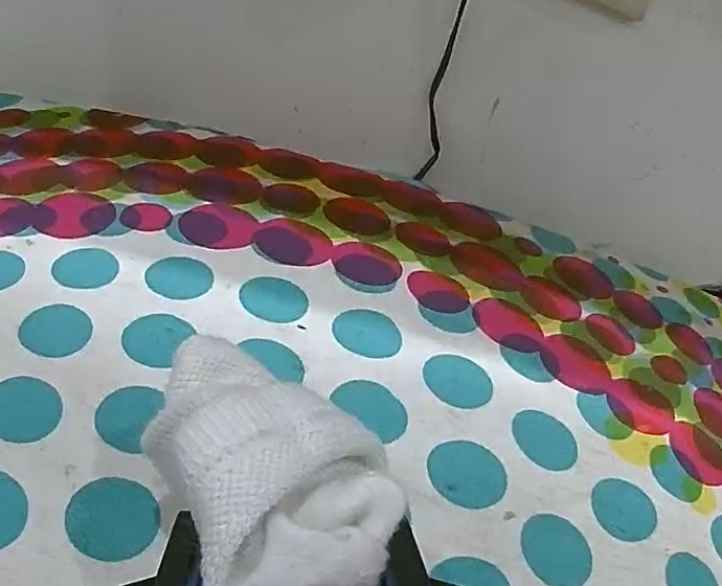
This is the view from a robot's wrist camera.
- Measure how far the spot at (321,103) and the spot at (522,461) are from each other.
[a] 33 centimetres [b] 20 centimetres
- b
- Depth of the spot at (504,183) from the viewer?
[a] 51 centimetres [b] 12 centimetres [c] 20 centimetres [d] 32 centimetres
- d
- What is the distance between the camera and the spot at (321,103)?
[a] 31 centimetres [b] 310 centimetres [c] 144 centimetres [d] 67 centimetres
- a
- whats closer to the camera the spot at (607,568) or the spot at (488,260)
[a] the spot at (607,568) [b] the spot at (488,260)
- a
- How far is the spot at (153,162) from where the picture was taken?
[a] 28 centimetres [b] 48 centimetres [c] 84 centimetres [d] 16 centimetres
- a
